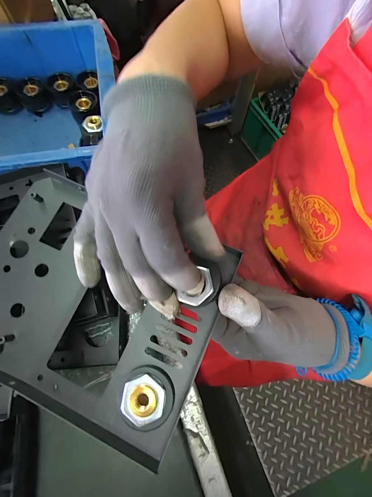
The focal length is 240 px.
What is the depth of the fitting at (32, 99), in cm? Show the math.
Opposite edges: (20, 80), (42, 115)
Actual span ≈ 5.8 cm
Span in the image = √((42 − 20)² + (115 − 80)²) = 41 px
Distance = focal length × actual span ÷ span in the image = 240 × 5.8 ÷ 41 = 34.0 cm
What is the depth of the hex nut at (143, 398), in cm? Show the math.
Opposite edges: (143, 374), (143, 427)
Actual span ≈ 3.4 cm
Span in the image = 427 − 374 = 53 px
Distance = focal length × actual span ÷ span in the image = 240 × 3.4 ÷ 53 = 15.4 cm
